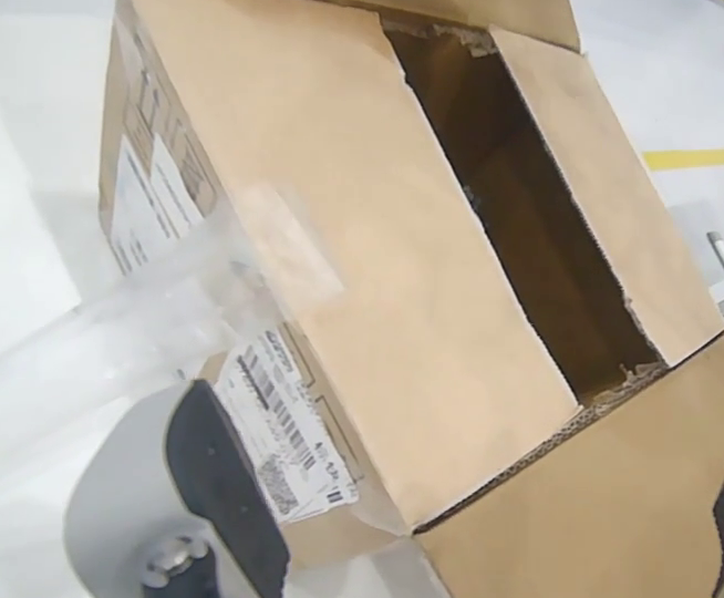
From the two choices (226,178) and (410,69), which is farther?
(410,69)

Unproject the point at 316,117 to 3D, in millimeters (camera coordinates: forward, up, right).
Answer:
(245, 74, -18)

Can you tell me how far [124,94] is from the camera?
0.260 metres

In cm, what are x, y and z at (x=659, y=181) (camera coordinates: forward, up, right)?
(226.0, 54.8, 130.8)

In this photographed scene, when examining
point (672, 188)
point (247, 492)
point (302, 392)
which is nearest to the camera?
point (247, 492)

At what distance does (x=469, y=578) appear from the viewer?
167mm

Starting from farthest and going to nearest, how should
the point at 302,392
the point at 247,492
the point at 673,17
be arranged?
the point at 673,17, the point at 302,392, the point at 247,492

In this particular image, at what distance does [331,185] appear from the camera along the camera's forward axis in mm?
231

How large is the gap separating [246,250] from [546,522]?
6.08 inches

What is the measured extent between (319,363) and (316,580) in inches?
7.19

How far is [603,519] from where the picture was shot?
8.07 inches

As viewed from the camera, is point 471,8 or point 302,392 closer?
point 302,392

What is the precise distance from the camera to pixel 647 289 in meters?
0.287

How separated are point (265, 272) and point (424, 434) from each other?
0.081 m

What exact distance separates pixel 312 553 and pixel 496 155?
344mm

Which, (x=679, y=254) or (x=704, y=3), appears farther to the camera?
(x=704, y=3)

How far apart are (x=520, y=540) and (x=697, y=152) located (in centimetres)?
308.4

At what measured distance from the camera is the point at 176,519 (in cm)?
9.0

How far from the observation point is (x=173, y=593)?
8.1cm

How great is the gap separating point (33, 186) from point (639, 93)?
2867 mm

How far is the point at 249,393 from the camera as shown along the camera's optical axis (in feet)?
0.813

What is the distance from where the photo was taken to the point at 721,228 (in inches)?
92.18

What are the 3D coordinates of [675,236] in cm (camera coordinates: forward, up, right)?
(33.7, 4.6, 21.1)
